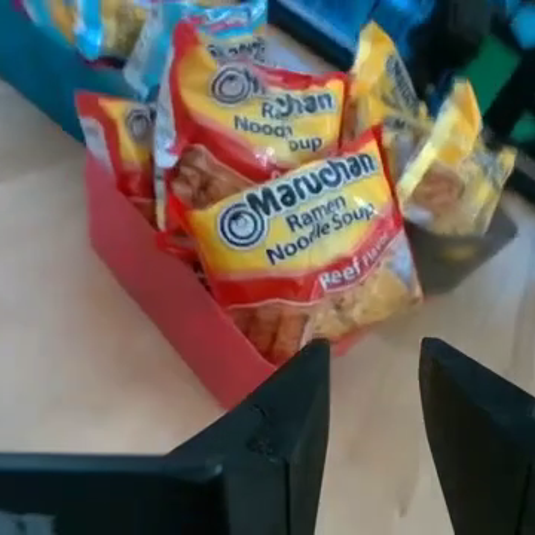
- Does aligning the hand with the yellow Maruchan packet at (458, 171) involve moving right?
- yes
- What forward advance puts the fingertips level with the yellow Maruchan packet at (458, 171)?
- 25.7cm
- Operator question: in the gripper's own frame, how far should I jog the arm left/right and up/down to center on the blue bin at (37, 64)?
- left 21.7cm, then up 7.9cm
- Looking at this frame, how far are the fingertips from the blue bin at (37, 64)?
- 35.6cm
